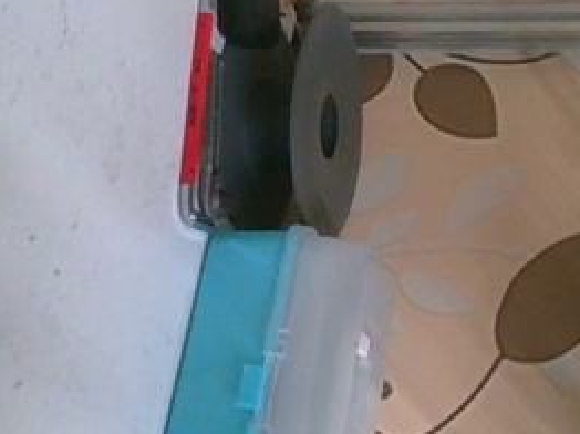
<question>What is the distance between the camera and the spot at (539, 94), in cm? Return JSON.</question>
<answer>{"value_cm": 82.0}</answer>
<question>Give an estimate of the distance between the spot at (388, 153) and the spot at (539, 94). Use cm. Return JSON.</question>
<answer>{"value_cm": 15.2}</answer>
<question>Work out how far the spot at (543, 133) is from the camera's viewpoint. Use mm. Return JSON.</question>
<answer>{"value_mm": 804}</answer>
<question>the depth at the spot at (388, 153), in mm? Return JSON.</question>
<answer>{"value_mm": 849}</answer>
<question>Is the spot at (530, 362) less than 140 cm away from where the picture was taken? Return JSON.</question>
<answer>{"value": true}</answer>
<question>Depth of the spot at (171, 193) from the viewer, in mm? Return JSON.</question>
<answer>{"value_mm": 630}</answer>
